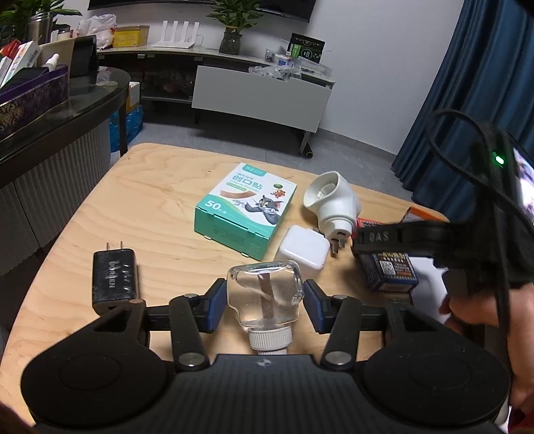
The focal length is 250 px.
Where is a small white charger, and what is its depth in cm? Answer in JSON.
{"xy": [304, 246], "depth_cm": 20.9}
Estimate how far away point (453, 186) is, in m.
1.106
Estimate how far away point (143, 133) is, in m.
1.110
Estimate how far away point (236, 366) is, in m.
0.057
